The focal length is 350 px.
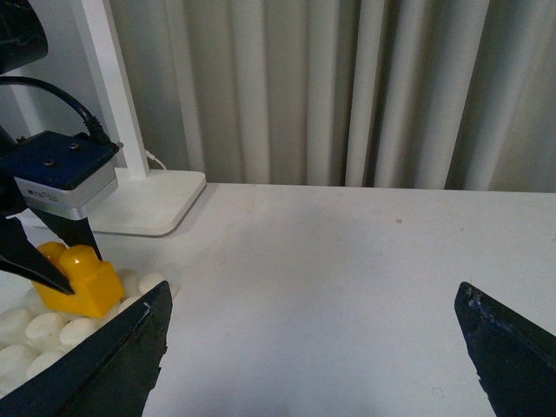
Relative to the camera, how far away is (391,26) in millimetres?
442

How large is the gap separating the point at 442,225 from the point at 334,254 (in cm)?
15.5

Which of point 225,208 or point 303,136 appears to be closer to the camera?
point 225,208

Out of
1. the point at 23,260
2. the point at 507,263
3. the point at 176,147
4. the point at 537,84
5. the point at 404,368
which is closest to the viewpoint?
the point at 23,260

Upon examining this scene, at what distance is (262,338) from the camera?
0.29 metres

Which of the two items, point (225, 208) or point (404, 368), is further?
point (225, 208)

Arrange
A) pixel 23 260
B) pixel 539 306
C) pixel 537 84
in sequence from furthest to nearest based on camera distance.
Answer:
pixel 537 84 > pixel 539 306 > pixel 23 260

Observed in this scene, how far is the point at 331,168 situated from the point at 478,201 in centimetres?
21.7

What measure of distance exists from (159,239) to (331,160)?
0.29m

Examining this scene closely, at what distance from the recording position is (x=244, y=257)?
1.263ft

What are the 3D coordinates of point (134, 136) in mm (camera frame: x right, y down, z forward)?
(-202, -106, 482)

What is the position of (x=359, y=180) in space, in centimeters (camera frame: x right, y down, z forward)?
(12.7, -5.1, 54.6)

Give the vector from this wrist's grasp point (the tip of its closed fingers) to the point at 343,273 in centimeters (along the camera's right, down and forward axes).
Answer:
(6.0, 4.0, 25.9)

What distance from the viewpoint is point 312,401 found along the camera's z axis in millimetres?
243

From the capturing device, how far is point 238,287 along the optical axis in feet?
1.13

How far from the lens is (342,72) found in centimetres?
48.7

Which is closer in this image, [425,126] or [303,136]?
[425,126]

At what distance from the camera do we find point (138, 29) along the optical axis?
0.50 metres

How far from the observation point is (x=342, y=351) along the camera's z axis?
278 millimetres

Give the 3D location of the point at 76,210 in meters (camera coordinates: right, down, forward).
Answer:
(-0.123, -0.001, 0.208)

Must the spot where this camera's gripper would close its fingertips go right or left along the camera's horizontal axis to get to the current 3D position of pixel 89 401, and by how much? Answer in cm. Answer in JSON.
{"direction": "left", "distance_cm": 4.3}

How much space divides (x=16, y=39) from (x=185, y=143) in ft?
1.25

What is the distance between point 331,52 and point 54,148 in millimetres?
364

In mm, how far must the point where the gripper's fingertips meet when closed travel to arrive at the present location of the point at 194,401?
194

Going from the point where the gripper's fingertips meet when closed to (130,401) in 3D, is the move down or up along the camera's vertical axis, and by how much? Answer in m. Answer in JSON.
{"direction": "down", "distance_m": 0.021}

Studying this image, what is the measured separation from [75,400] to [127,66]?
1.841 ft

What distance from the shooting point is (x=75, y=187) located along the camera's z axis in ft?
0.67
